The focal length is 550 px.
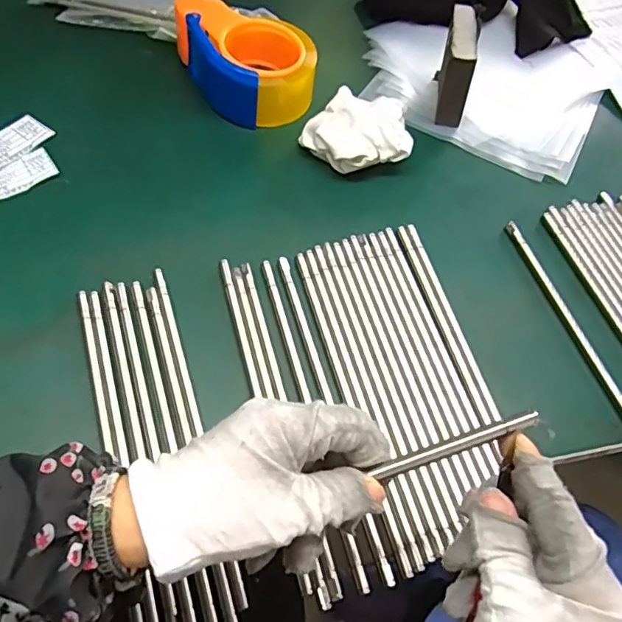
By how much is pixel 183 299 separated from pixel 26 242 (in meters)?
0.140

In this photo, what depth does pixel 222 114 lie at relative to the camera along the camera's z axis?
0.515 meters

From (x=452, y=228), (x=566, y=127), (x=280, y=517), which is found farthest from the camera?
(x=566, y=127)

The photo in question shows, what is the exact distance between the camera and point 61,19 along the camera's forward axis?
0.565m

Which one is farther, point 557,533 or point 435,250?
point 435,250

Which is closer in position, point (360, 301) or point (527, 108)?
point (360, 301)

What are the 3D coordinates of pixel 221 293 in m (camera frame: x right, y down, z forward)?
(-0.068, -0.013, 0.422)

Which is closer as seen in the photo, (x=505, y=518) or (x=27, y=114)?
(x=505, y=518)

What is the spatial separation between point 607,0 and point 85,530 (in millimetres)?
781

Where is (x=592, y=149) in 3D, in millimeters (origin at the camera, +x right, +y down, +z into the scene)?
(271, -155, 533)

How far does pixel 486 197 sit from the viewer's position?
492 millimetres

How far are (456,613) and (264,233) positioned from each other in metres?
0.303

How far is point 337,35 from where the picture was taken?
3.142ft

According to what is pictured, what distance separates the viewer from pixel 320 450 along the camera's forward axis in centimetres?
24.8

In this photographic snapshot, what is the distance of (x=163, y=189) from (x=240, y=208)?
0.220ft

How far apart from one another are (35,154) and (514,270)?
426 millimetres

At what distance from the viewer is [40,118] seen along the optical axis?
50.7cm

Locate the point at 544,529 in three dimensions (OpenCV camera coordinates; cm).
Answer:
(10.0, 9.4, 23.7)

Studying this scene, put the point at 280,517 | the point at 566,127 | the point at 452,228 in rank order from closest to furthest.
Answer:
the point at 280,517 → the point at 452,228 → the point at 566,127

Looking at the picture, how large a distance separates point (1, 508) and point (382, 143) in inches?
15.45

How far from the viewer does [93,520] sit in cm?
21.6

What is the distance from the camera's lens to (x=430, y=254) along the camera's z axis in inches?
18.19

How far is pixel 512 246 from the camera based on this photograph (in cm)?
46.9
